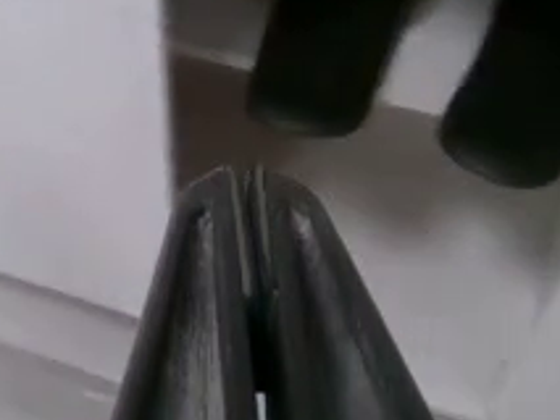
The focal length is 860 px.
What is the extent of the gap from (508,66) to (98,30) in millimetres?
253

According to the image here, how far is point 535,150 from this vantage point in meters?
0.514

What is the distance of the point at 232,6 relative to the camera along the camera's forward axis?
23.04 inches

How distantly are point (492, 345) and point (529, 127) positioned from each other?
0.807 ft

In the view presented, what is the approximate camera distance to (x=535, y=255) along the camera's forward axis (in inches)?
29.96

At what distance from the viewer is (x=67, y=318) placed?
0.834 metres

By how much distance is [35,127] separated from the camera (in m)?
0.556

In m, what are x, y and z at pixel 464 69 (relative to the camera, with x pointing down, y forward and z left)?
(-0.090, 0.576, -0.116)

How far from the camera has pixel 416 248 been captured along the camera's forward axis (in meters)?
0.761

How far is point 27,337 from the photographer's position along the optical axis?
82.7cm

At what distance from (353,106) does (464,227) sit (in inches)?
11.24

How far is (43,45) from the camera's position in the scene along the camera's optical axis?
49.4 cm

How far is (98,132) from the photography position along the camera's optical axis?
54.4 centimetres

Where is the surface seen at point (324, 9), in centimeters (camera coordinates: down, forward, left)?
(-12.7, 55.9, -2.7)

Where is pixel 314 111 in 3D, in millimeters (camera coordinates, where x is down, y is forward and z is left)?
(-58, 522, -19)

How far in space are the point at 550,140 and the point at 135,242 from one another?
292 mm

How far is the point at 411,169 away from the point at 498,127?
283mm
